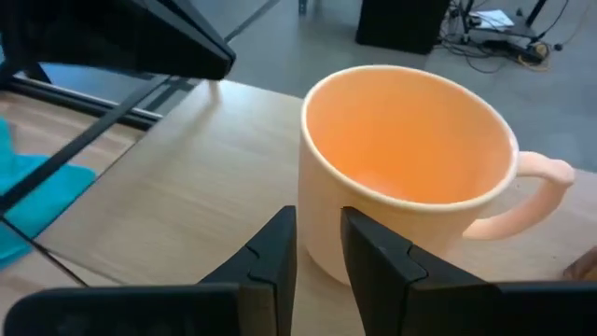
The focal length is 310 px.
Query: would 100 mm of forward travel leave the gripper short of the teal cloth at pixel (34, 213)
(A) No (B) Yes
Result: B
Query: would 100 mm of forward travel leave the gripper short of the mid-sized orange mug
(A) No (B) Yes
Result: A
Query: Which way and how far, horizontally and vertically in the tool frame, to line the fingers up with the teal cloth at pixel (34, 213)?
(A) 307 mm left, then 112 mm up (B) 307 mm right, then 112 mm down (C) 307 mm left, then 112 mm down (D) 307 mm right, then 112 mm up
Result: C
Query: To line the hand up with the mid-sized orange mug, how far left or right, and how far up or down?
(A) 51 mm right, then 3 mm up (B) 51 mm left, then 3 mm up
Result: A
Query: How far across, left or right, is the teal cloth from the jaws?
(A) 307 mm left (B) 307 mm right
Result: A
